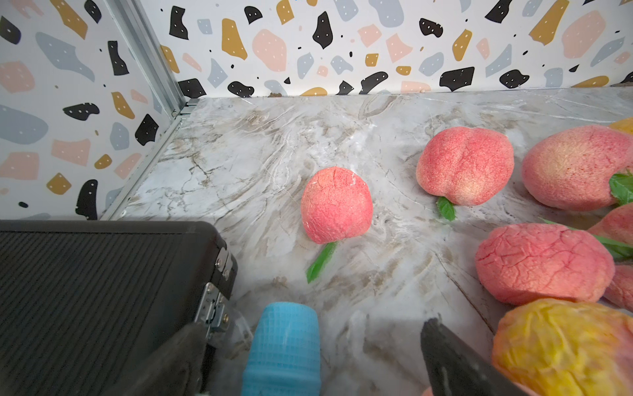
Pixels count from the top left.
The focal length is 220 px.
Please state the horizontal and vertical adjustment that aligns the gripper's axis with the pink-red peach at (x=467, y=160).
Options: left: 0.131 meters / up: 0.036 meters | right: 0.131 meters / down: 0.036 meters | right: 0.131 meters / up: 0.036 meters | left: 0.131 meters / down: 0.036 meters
right: 0.131 meters / up: 0.036 meters
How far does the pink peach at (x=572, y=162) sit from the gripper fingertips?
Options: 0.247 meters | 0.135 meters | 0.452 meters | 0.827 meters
0.247 meters
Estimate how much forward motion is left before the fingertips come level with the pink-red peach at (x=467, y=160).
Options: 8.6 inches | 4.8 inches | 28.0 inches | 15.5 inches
4.8 inches
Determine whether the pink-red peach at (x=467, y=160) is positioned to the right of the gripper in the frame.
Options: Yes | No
Yes
